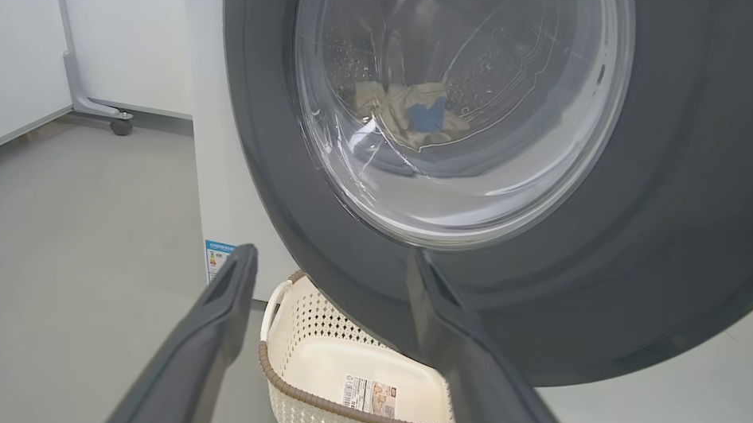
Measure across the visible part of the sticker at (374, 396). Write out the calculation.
Actual size ≈ 7.6 cm
Endpoints: (343, 389), (394, 402)
Size in pixels = sqrt((394 - 343)^2 + (402 - 389)^2) = 53 px
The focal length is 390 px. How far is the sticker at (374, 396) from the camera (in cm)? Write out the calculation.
Depth = focal length * actual size / size in pixels = 390 * 7.6 / 53 = 55.9 cm
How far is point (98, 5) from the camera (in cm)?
106.9
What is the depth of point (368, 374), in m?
0.598
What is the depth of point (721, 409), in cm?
60.4
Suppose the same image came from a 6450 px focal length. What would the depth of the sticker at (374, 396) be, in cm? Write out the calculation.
Depth = focal length * actual size / size in pixels = 6450 * 7.6 / 53 = 924.9 cm
